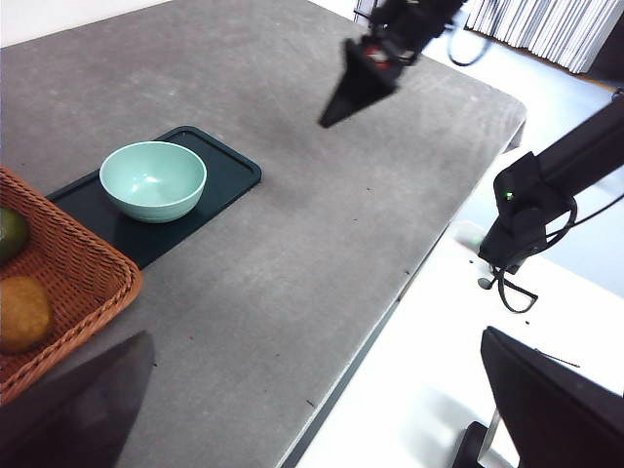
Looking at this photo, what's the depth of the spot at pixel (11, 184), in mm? Approx. 482 mm.
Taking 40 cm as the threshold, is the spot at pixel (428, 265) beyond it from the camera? Yes.
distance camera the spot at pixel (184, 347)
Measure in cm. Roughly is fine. Approx. 46 cm.
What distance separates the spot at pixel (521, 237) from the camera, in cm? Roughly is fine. Approx. 55 cm.
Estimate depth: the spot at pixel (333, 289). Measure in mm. Approx. 540 mm.
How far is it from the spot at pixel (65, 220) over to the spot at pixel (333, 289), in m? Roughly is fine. Approx. 0.30 m.
